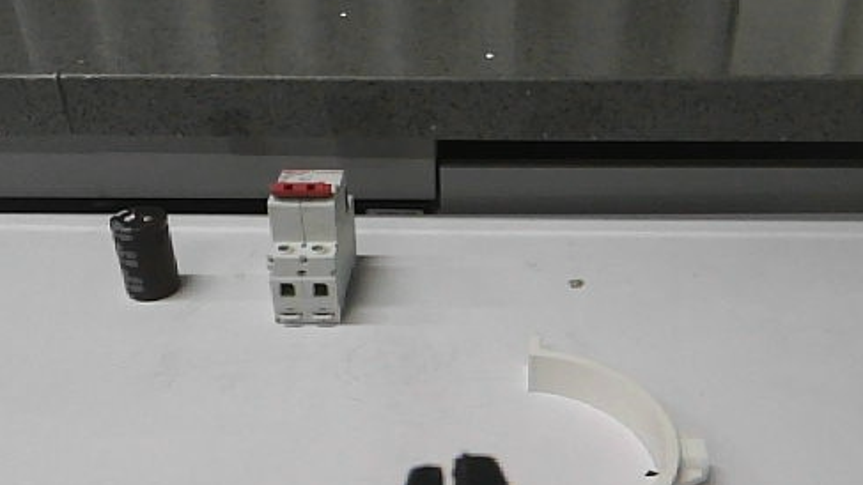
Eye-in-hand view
How long would the black cylinder at (142,241) be if I held it up to a ruler?
Answer: 0.052m
What is the distance between the white breaker at (312,257) and the black cylinder at (142,241), measured point to point?
Answer: 0.100m
